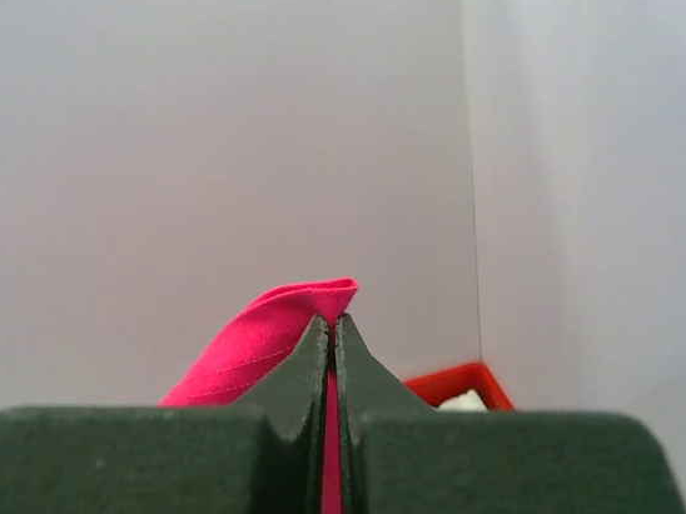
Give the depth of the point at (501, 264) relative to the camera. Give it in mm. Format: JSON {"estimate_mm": 694}
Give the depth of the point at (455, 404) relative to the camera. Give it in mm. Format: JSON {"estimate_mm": 864}
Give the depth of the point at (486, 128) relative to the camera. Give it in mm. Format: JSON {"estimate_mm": 629}
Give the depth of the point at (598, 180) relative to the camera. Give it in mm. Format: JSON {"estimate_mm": 439}
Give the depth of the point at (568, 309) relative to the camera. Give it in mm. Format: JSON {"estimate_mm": 548}
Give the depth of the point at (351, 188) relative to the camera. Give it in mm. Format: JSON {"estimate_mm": 687}
